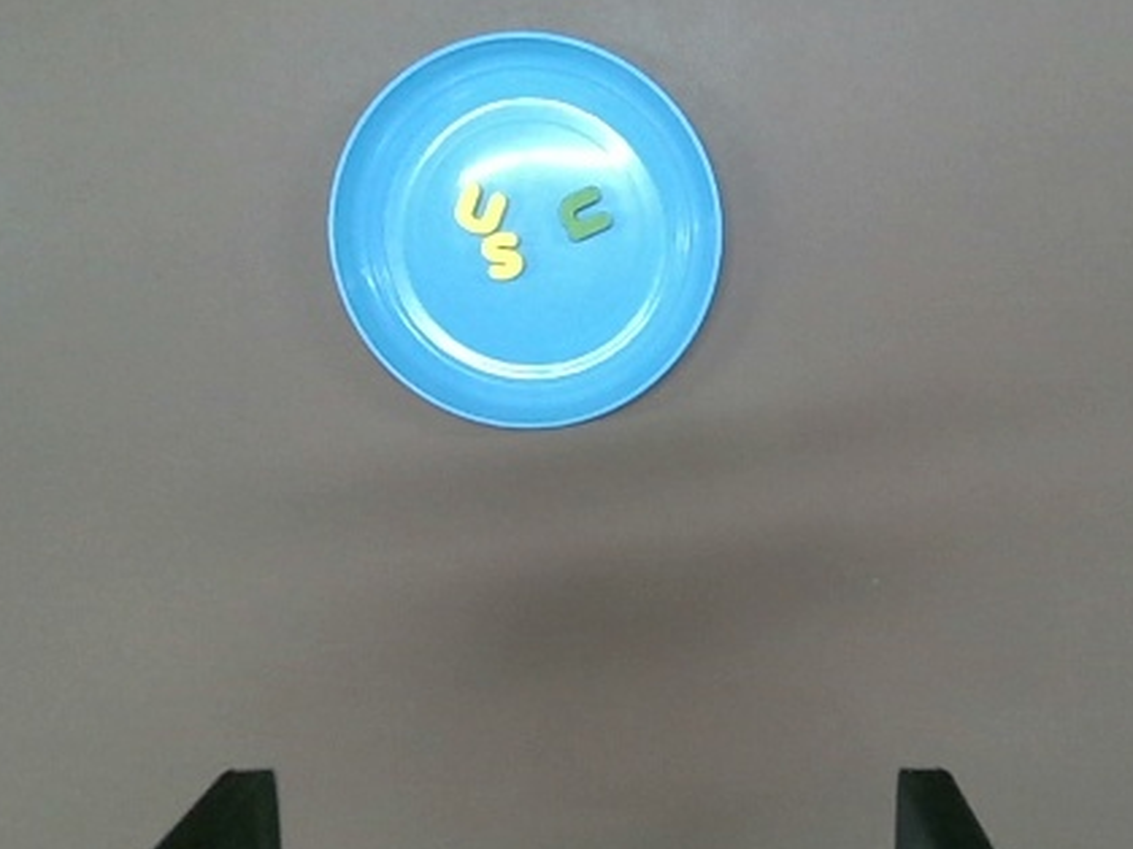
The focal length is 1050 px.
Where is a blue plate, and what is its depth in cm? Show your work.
Pixel: (525, 206)
Opposite edges: (525, 33), (525, 425)
Size in the image = 425 - 33 = 392 px
True size ~ 19.6 cm
Distance = focal length * true size / size in the image = 1050 * 19.6 / 392 = 52.5 cm
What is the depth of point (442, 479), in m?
0.57
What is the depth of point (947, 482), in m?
0.58
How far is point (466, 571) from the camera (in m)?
0.58
